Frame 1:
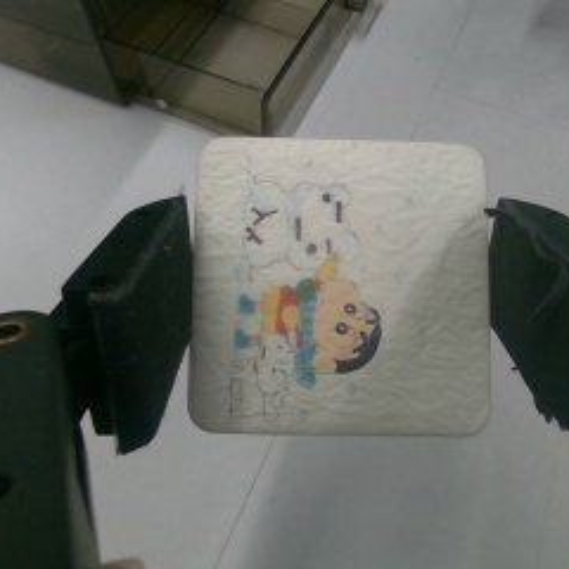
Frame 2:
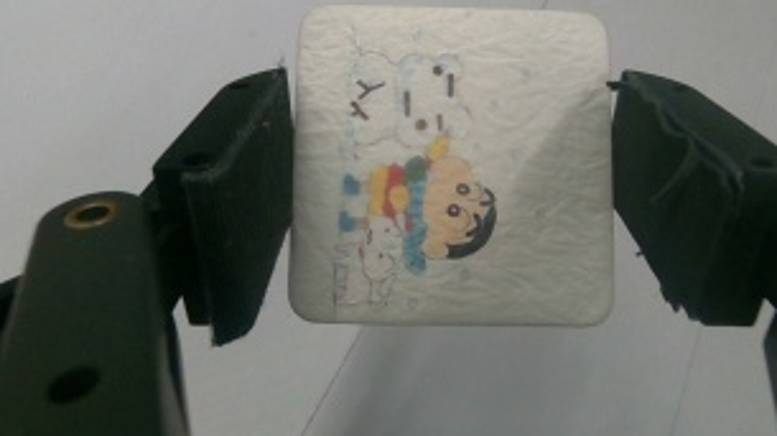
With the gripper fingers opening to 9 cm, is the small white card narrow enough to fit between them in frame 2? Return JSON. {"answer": true}
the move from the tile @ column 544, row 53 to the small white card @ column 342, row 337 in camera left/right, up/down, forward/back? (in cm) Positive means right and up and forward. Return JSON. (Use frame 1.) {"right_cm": -12.4, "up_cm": -13.8, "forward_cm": -18.4}
